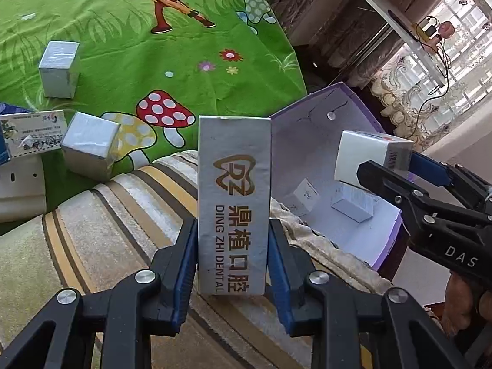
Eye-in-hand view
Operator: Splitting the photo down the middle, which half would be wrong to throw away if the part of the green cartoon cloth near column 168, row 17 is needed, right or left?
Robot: left
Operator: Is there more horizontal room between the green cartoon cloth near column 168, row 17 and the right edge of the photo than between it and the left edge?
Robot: yes
